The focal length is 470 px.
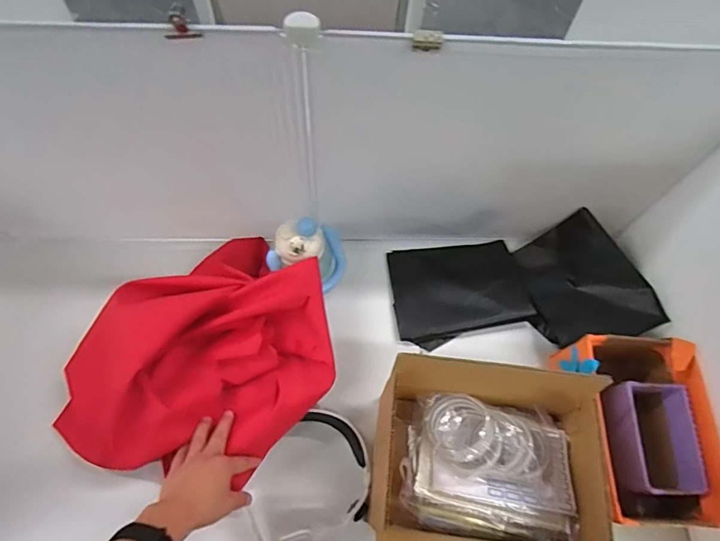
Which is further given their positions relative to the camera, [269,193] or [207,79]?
[269,193]

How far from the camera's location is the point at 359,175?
0.819m

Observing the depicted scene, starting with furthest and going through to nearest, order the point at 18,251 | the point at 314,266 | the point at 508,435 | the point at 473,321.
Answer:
the point at 18,251 > the point at 473,321 > the point at 314,266 > the point at 508,435

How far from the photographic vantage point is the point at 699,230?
0.695 m

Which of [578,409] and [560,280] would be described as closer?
[578,409]

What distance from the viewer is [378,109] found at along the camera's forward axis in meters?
0.772

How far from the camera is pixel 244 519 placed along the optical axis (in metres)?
0.674

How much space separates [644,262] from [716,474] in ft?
1.100

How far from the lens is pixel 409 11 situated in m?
1.202

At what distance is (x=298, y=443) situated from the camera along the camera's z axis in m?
0.733

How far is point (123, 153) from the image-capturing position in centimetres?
92.4

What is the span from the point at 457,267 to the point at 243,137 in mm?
511

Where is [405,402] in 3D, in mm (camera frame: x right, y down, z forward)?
(71, 207, 738)

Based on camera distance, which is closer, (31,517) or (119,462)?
(119,462)

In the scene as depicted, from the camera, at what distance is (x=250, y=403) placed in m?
0.686

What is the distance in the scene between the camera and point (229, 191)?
1053 millimetres

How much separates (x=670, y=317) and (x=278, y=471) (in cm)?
66.0

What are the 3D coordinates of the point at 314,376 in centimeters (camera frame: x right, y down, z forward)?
(-6.7, 15.8, 69.6)

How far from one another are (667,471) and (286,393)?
57.3 cm

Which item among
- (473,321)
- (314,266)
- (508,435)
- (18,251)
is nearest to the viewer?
(508,435)

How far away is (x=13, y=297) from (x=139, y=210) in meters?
0.286

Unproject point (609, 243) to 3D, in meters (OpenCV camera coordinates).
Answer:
(0.420, -0.045, 0.790)

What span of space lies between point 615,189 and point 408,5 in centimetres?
71.8
